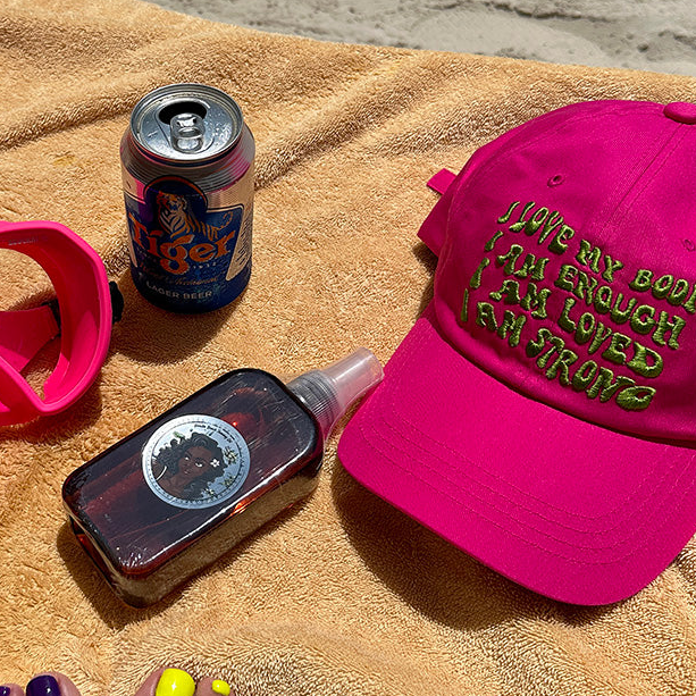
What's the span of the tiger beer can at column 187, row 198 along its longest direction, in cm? 11.3 cm
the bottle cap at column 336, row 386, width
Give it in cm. 2.4 cm
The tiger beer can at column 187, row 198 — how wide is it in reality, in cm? 6.2 cm
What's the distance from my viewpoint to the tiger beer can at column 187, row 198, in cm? 64.5 cm
